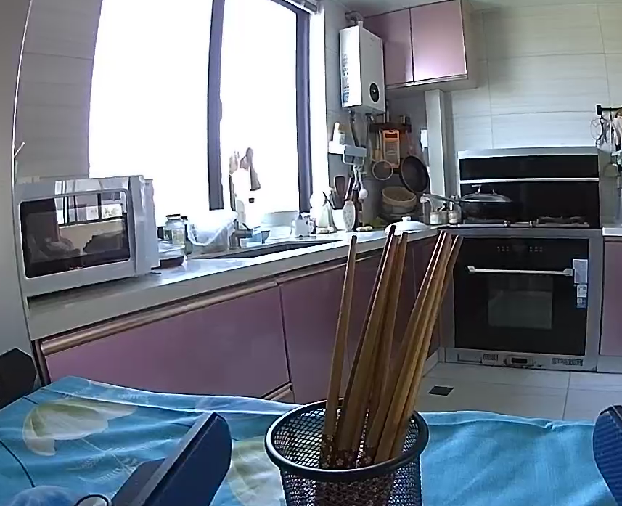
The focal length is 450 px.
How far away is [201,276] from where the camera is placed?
1059 millimetres

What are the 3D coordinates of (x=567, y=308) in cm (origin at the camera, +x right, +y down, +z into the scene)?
(135.1, 28.2, 207.2)

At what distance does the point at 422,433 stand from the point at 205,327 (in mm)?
906

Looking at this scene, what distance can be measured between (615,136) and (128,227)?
268.0 centimetres

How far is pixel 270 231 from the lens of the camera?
2.13 m

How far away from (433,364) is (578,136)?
5.679ft

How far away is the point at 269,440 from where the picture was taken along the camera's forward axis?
0.756 feet

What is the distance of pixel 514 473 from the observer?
0.30 m

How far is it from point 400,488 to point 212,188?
1941 millimetres

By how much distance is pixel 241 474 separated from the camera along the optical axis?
1.164 feet

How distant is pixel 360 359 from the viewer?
0.26 meters

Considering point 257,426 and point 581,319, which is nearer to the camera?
point 257,426

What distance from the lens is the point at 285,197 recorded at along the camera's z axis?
8.423 feet

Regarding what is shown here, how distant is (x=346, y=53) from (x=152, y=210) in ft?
6.41

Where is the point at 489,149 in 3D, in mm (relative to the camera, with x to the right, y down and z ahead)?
(1127, -688, 2667)

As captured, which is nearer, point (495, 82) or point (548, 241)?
point (548, 241)

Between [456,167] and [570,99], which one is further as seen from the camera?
[456,167]

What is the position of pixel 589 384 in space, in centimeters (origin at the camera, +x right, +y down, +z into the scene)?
(140.4, 66.8, 187.8)

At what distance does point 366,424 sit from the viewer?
0.842 feet

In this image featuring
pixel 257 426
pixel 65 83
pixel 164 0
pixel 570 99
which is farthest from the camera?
pixel 570 99

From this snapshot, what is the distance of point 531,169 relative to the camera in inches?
98.47

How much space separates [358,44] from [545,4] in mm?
1320

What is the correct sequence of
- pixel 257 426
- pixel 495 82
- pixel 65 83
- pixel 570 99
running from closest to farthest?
pixel 257 426 → pixel 65 83 → pixel 570 99 → pixel 495 82
